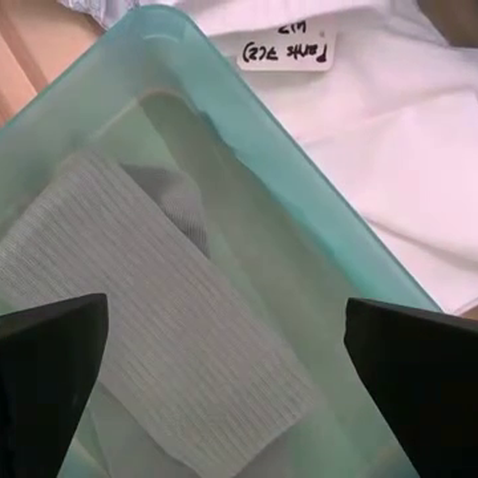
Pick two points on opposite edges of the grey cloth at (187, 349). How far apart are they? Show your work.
Real span ≈ 16.5 cm
Edges: (29, 206), (279, 433)
Span in the image = √((279 − 29)² + (433 − 206)²) = 338 px
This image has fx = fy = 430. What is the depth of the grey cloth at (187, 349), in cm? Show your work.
Depth = focal length × real span / span in the image = 430 × 16.5 / 338 = 21.0 cm
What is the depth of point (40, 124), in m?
0.193
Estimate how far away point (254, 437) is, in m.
0.224
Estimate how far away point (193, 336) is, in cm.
22.2
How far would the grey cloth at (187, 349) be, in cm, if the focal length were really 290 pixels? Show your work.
Depth = focal length × real span / span in the image = 290 × 16.5 / 338 = 14.2 cm
